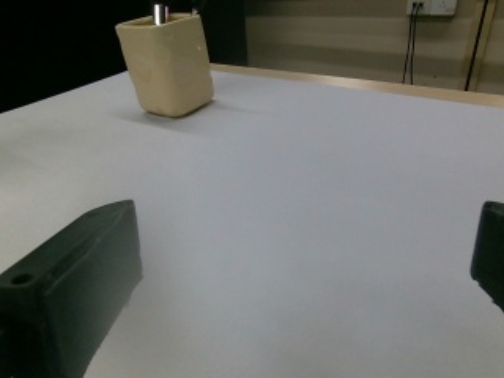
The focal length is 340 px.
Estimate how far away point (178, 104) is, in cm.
41.8
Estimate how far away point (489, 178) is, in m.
0.265
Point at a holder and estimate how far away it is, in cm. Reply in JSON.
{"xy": [167, 65], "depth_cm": 39.0}
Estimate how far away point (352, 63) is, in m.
1.526
